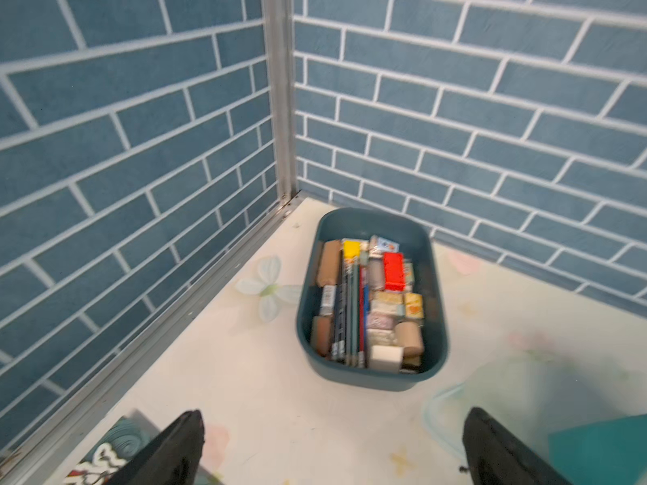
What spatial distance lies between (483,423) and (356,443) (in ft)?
0.78

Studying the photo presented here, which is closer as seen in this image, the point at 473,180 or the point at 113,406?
the point at 113,406

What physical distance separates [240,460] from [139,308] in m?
0.24

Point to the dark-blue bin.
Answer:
(373, 218)

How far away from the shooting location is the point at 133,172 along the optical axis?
1.074ft

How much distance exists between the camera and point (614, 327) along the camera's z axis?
0.38 m

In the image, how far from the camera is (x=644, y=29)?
262mm

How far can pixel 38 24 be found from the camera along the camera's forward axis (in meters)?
0.23

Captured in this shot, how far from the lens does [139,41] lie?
296mm

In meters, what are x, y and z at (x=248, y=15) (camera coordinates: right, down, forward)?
(-0.102, -0.289, 0.395)

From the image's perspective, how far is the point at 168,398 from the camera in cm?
29.3

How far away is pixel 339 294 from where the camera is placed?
36.5 centimetres

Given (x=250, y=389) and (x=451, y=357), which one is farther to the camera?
(x=451, y=357)

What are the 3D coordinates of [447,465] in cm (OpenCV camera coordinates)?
(12.5, 20.9, 25.5)

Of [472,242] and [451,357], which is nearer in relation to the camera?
[451,357]

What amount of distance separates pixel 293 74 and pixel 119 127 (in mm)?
273

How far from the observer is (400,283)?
37.2cm

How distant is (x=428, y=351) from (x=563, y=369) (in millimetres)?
198
